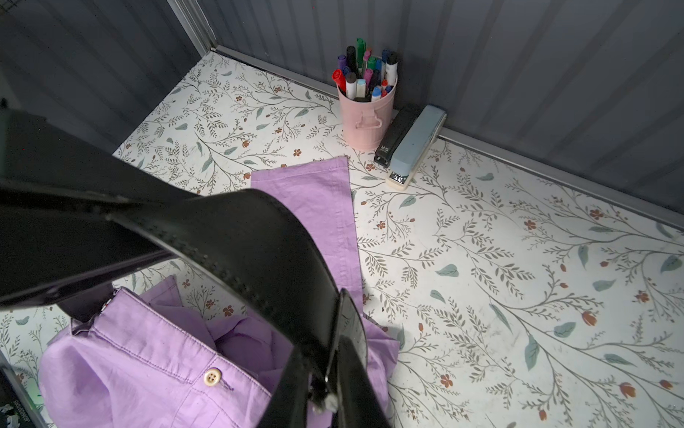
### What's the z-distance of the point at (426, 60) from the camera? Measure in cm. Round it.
41 centimeters

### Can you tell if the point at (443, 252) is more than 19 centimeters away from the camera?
yep

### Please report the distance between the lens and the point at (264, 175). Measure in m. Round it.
0.47 meters

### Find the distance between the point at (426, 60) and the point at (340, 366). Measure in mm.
452 millimeters

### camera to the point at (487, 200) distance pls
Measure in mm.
420 millimeters

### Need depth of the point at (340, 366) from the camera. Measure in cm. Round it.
8 centimeters

